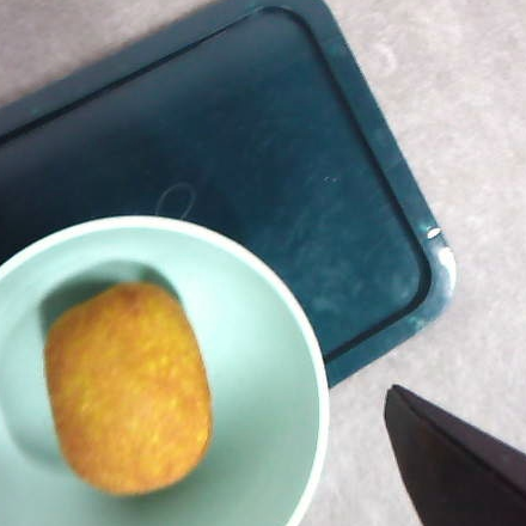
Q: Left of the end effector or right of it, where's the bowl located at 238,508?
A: Right
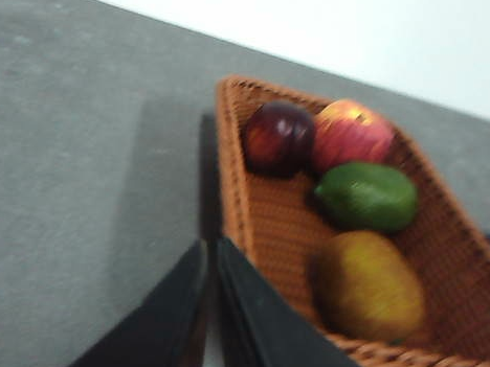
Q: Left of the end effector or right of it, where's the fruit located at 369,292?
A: Right
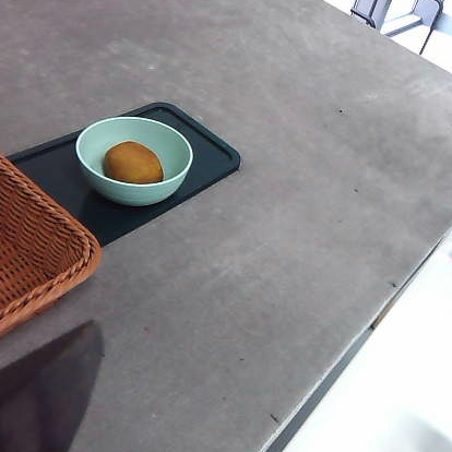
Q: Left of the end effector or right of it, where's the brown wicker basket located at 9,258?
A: Left
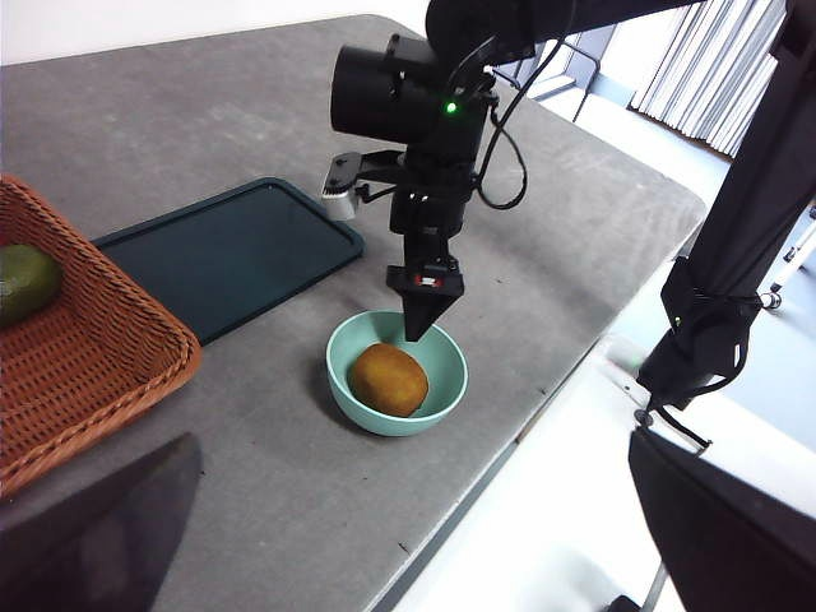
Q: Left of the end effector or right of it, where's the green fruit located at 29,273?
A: Left
